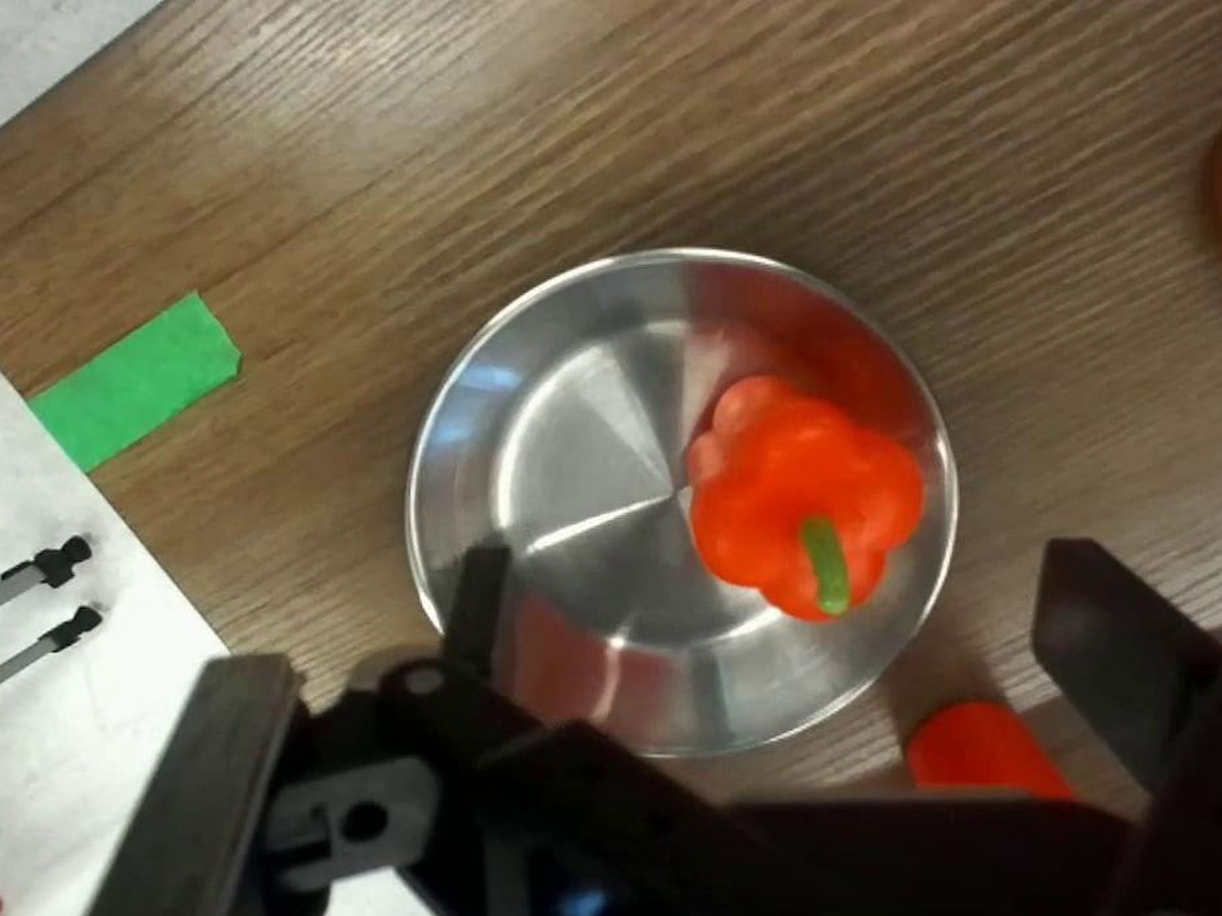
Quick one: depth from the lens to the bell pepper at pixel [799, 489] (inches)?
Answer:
8.2
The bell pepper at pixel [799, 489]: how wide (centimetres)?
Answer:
4.3
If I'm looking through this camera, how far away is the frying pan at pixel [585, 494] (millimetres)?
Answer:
271
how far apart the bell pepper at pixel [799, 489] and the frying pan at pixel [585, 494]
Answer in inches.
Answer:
3.1
